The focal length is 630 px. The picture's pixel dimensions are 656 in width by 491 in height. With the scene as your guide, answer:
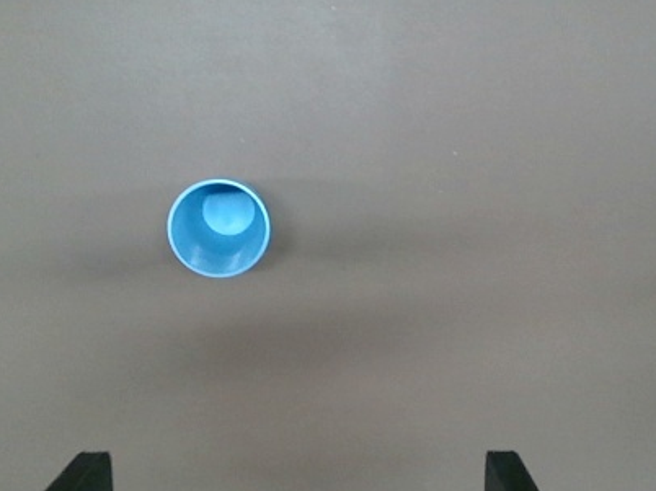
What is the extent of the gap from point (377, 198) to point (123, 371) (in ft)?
0.993

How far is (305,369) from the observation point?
646 mm

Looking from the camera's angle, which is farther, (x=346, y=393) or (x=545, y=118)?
(x=346, y=393)

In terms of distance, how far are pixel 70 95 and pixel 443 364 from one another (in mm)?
445

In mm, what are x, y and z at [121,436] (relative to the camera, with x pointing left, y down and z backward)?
(207, 192, -645)

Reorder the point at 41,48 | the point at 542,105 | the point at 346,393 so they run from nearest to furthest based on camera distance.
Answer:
1. the point at 41,48
2. the point at 542,105
3. the point at 346,393

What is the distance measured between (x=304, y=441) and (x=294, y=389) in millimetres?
59

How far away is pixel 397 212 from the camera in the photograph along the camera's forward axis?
61.9cm

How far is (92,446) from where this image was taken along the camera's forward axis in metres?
0.644

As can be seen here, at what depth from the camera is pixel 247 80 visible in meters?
0.580

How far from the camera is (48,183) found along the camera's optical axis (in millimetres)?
586

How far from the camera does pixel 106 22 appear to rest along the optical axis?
559 mm

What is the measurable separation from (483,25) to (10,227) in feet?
1.581

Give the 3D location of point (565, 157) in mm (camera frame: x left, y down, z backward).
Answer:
(-236, -88, -620)

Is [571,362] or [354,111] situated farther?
[571,362]

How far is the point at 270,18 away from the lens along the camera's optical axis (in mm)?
569

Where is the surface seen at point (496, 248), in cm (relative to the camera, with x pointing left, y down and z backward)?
(-17.0, 0.3, -63.5)

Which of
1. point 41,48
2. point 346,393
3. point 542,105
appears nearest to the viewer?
point 41,48

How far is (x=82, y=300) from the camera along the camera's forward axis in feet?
2.008

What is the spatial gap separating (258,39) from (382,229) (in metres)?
0.213

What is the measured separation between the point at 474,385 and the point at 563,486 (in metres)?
0.165

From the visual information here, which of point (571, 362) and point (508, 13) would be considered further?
point (571, 362)

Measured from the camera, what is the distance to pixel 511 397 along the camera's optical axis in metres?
0.671
